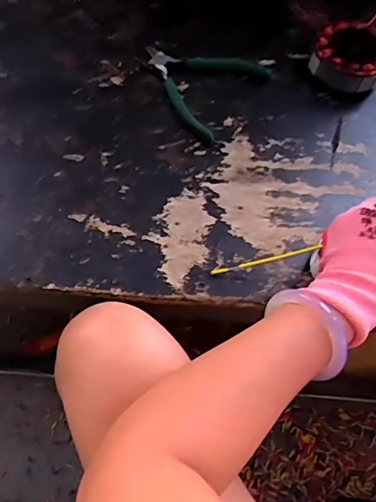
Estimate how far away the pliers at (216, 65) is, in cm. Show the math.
Edges: (155, 68), (268, 69)
Real size across the line of sight ≈ 13.3 cm
Size in the image = √((268 - 155)² + (69 - 68)²) = 113 px
Focal length ≈ 490 px
Depth = focal length · real size / size in the image = 490 · 13.3 / 113 = 57.7 cm
